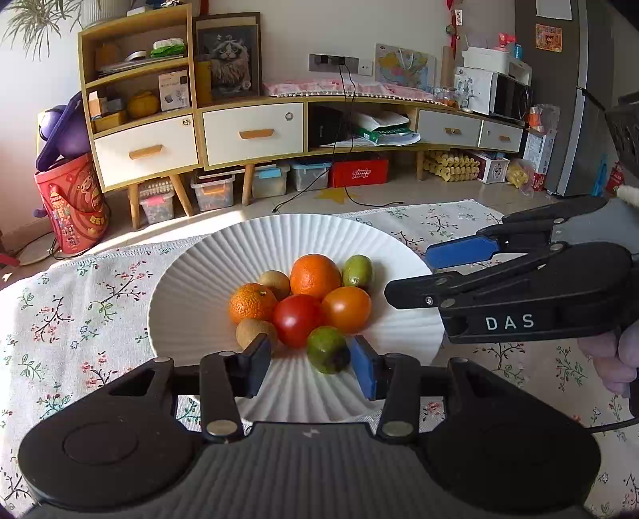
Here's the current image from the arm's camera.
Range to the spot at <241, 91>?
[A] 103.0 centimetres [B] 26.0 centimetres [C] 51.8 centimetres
[A]
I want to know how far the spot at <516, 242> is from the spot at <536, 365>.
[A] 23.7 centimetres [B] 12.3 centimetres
[B]
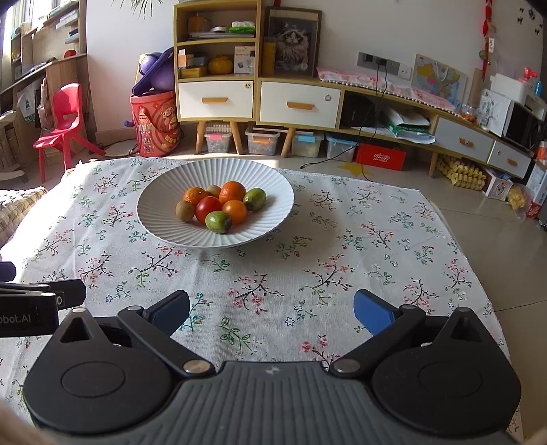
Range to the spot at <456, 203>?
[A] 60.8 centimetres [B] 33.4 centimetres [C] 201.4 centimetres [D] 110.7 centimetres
[D]
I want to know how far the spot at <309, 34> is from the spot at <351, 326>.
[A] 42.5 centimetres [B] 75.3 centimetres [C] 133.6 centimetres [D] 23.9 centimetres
[C]
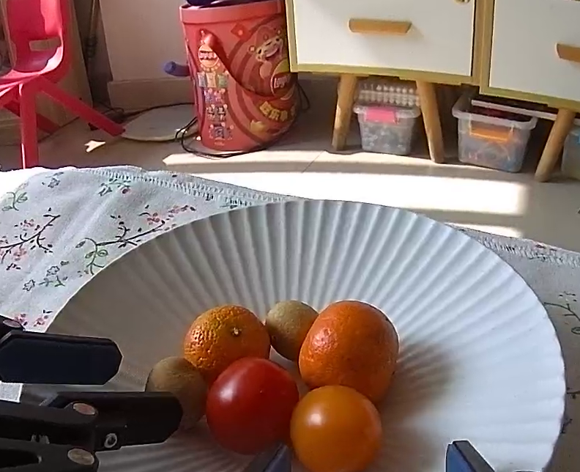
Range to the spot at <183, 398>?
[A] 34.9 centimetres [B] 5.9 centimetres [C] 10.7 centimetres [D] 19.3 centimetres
[D]
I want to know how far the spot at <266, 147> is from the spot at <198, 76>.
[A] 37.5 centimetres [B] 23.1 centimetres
[B]
